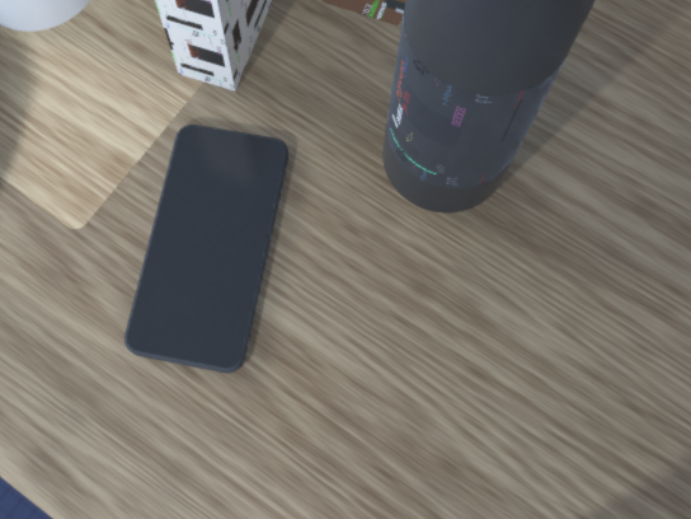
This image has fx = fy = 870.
Checking: how far is pixel 520,113 from the phone at 207,249? In centimetres, please. Use a full sentence.
Answer: In the real scene, pixel 520,113 and the phone at 207,249 are separated by 19.9 cm, point to point.
Work out how far the phone at 207,249 is from the camera's viewpoint. In centimetres, please. Use a full sentence.
Answer: The picture puts the phone at 207,249 at a depth of 51.1 cm.
Compute the depth of pixel 205,177 in camera coordinates. In centimetres, please. Use a full sentence.
Answer: The depth of pixel 205,177 is 52.4 cm.
What's the z-distance of pixel 394,130 from the camera? In centimetres, please. Use a full sentence.
Answer: The range from the camera to pixel 394,130 is 47.7 cm.
Estimate, in the real 3D scene, the distance from pixel 205,177 to pixel 269,403. In centimetres, please. Use a full sentence.
Answer: Pixel 205,177 and pixel 269,403 are 14.2 cm apart.
Depth estimate for pixel 537,472, please. In centimetres, please. Use a full sentence.
Answer: Along the camera's viewing axis, pixel 537,472 is 48.7 cm out.
In terms of distance to the camera, which is greater: pixel 230,345 or pixel 520,113? Use a full sentence.
Answer: Between pixel 230,345 and pixel 520,113, the object deeper in the scene is pixel 230,345.
Checking: how far is pixel 269,403 from my camera right now? In centimetres, please. Use a full sentence.
Answer: In this image, the depth of pixel 269,403 is roughly 49.4 cm.
